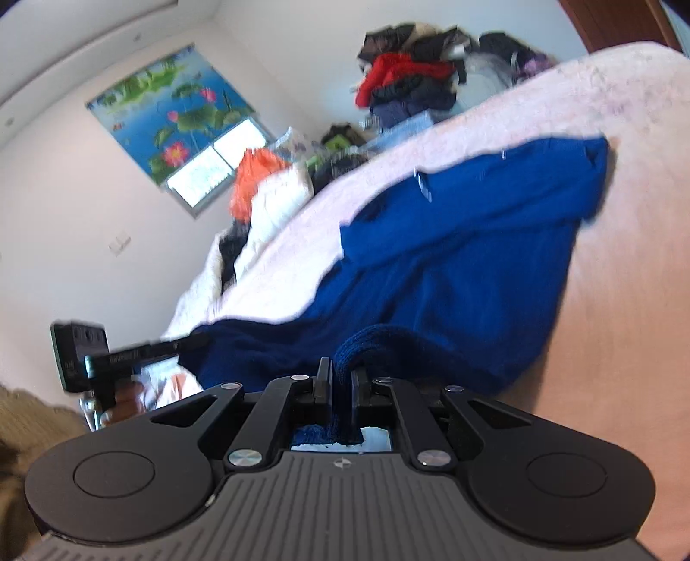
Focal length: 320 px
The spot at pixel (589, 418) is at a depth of 14.6 centimetres.
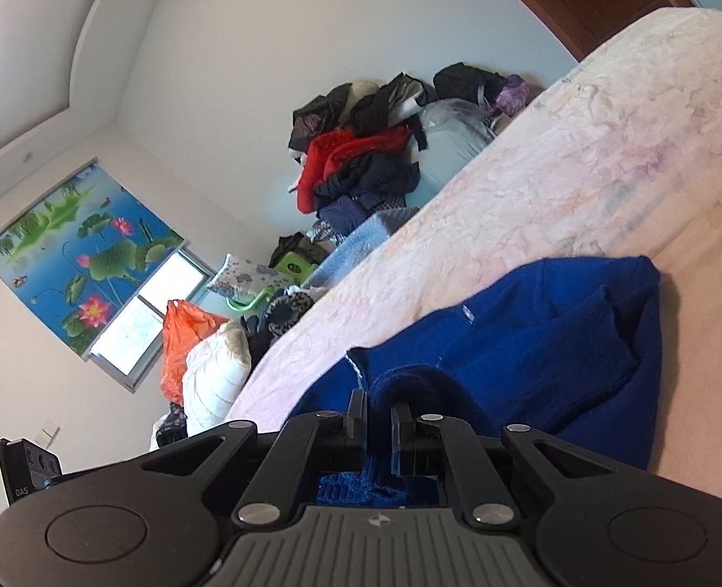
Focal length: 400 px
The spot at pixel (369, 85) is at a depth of 212.5 centimetres.
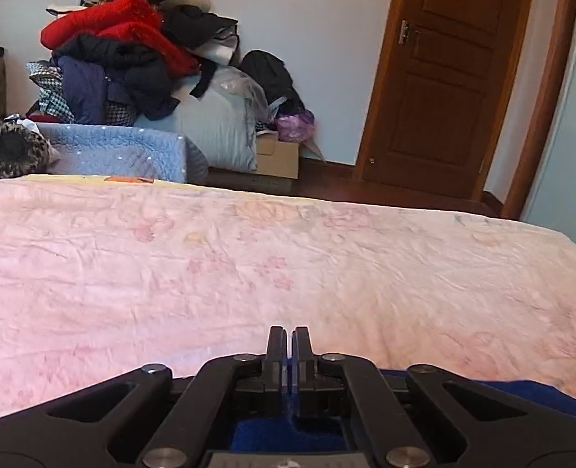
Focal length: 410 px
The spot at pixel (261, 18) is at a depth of 205.3 centimetres.
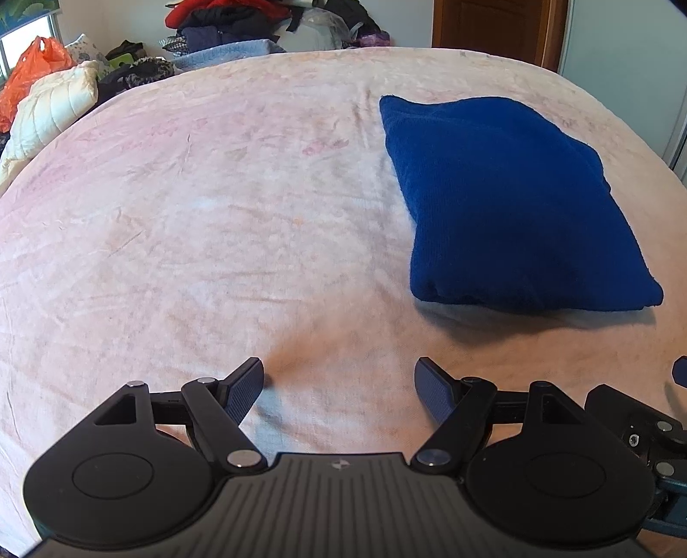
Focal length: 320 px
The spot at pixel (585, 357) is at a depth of 15.4 centimetres.
